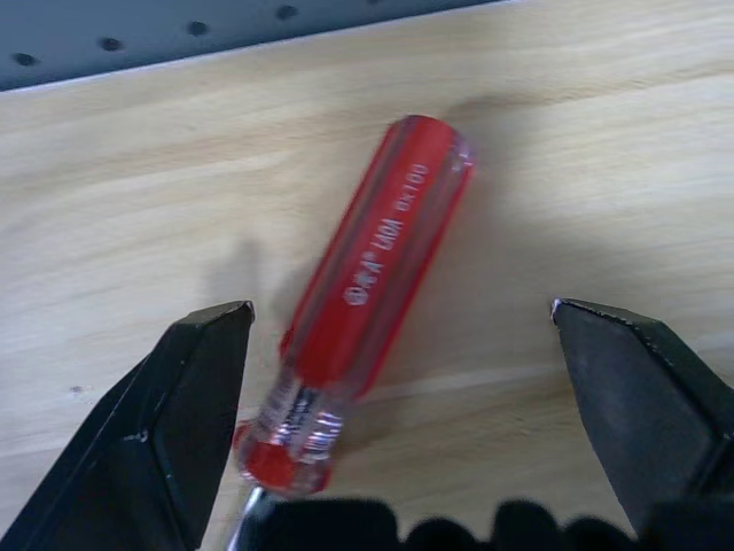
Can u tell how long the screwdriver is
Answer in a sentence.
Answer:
In real life, the screwdriver is about 9.0 cm long.
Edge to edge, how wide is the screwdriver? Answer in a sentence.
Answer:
The screwdriver has a width of 2.3 cm.
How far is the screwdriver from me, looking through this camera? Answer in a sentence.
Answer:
By my estimate, the screwdriver is 9.9 cm from the camera.
